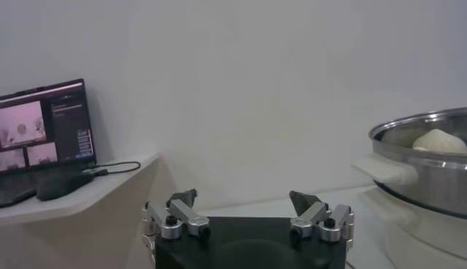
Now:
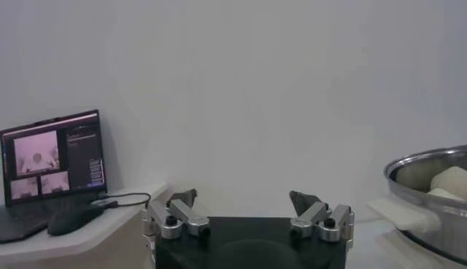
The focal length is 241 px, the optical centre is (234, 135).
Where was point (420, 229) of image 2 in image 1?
[398, 181]
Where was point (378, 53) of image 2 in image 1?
[369, 20]
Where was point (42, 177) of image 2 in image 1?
[28, 148]
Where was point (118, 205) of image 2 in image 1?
[108, 172]
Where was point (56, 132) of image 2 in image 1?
[40, 102]
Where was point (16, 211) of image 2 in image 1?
[4, 181]
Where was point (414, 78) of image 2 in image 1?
[403, 47]
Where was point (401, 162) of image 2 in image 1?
[386, 126]
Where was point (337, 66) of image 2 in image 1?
[328, 33]
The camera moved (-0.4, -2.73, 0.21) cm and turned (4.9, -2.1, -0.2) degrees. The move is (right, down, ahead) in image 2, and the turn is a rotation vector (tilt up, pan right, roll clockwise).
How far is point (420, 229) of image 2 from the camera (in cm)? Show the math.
In image 1: (398, 181)
Lens distortion: small
Without the rotation = (398, 181) rotated by (-4.9, 2.1, 0.2) degrees = (415, 205)
Parallax in y = 205 - 229 = -24 px
Pixels from centre = 205 - 135 = 70 px
Depth = (focal length · move down - pixels from centre · move ahead) / parallax = (241 · (-2.73) - 70 · 0.21) / (-24) = (-657.93 - 14.7) / (-24) = -672.63 / (-24) = 28.0 cm
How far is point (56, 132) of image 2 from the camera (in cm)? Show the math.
In image 1: (40, 102)
Lens distortion: small
Without the rotation = (40, 102) rotated by (-4.9, 2.1, 0.2) degrees = (56, 123)
Parallax in y = 123 - 132 = -9 px, too small to triangulate
Depth by eye ≈ 70.5 cm
